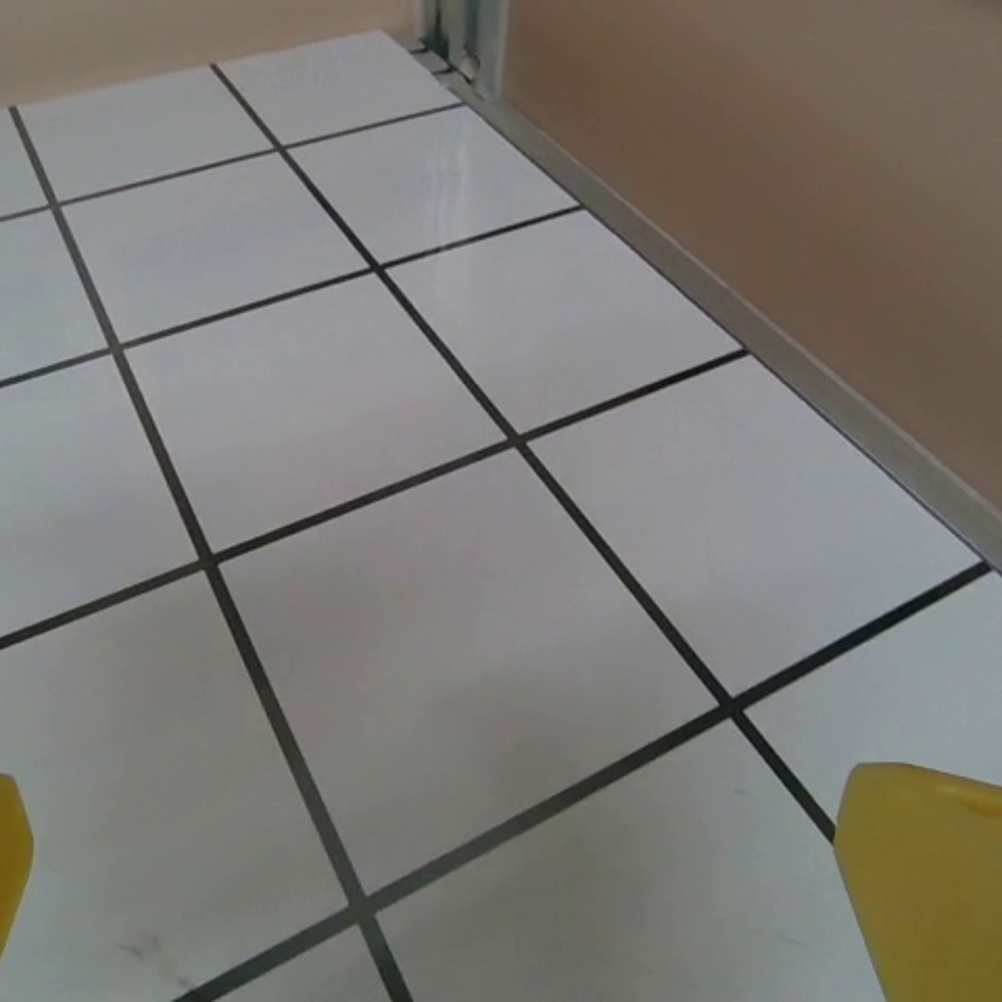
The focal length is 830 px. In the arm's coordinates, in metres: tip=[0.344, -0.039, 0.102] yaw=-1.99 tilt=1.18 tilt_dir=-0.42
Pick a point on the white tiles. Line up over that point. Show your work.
White tiles: at (414, 606)
Spot straight below the gripper: (435, 987)
Error right in the picture: about -0.003 m
Error up in the picture: about 0.090 m
Picture right, in the arm's axes = (cos(yaw), sin(yaw)) = (cos(-1.99), sin(-1.99)) = (-0.407, -0.913)
Picture up, in the arm's axes = (-sin(yaw), cos(yaw)) = (0.913, -0.407)
Move = error right * picture right + error up * picture up = -0.003 * (-0.407, -0.913) + 0.090 * (0.913, -0.407) = (0.083, -0.034) m
Goal = tip + move = (0.344, -0.039) + (0.083, -0.034) = (0.427, -0.073) m
Length of the move = sqrt(0.083^2 + (-0.034)^2) = 0.090 m
Lined up before moving (within 0.02 m)? 0.090 >= 0.02, so no
